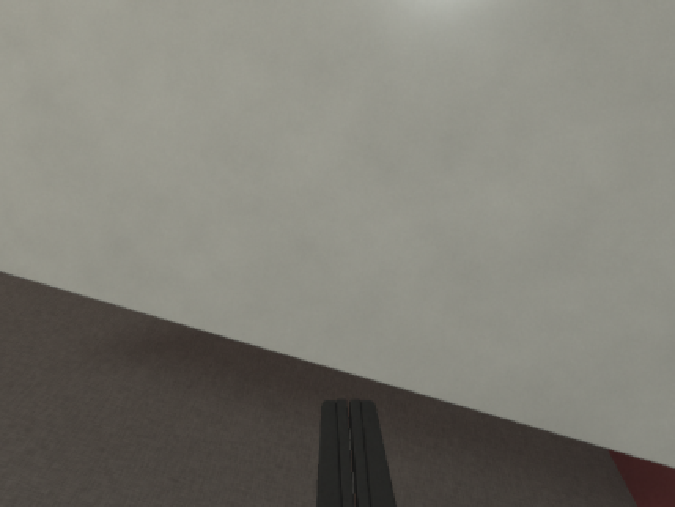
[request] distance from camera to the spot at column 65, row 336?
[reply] 67.1cm
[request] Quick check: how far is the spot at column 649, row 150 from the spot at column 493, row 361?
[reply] 14.6cm
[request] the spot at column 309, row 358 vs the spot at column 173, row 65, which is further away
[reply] the spot at column 309, row 358
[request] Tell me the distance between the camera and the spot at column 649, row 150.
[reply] 33.9cm
